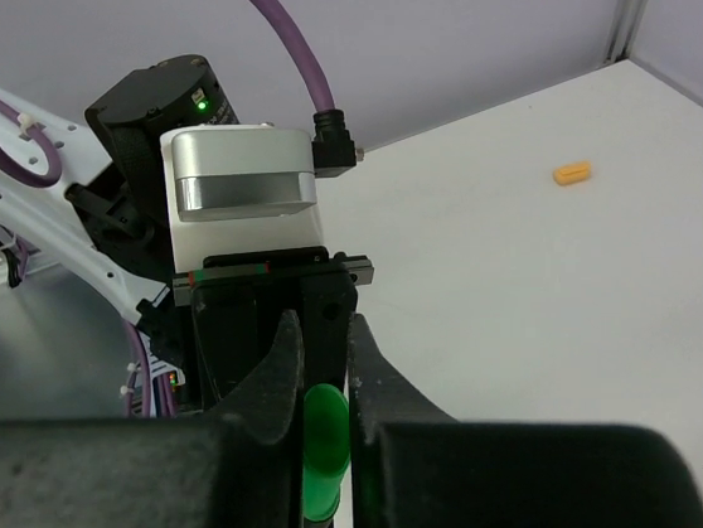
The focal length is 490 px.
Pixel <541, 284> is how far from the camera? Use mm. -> 568 millimeters
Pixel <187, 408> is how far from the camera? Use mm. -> 231 millimeters
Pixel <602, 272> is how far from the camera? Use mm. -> 567 millimeters
